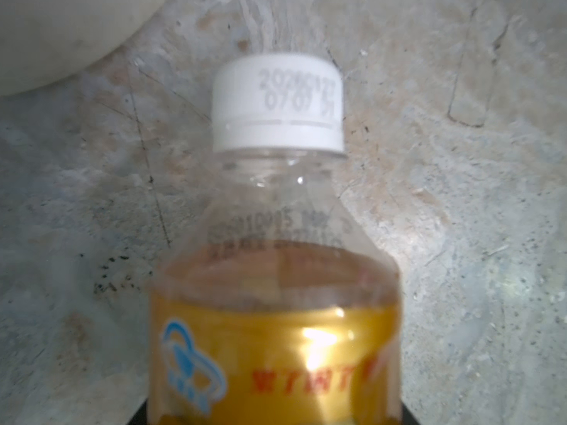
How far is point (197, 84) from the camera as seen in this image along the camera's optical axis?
109 millimetres

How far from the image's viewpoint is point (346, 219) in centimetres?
11.9

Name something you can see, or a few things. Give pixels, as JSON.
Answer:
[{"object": "yellow-label bottle", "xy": [273, 339]}]

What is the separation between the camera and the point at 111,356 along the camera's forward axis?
110 millimetres

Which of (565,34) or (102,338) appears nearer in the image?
(102,338)

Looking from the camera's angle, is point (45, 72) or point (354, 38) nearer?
point (45, 72)

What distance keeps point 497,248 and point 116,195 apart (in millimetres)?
179

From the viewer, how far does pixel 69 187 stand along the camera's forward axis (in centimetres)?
10.4

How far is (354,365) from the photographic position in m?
0.054

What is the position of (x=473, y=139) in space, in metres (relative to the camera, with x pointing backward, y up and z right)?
(-0.128, 0.032, 0.089)

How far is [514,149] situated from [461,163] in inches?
1.08

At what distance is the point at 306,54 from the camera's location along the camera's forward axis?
11.5cm

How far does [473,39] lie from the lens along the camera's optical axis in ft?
0.410

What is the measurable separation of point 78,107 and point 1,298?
0.082m

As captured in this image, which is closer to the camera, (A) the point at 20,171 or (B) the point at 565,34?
(A) the point at 20,171

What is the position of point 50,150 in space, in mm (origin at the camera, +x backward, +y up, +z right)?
(-102, 24, -96)

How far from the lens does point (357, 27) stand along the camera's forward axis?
0.384 ft
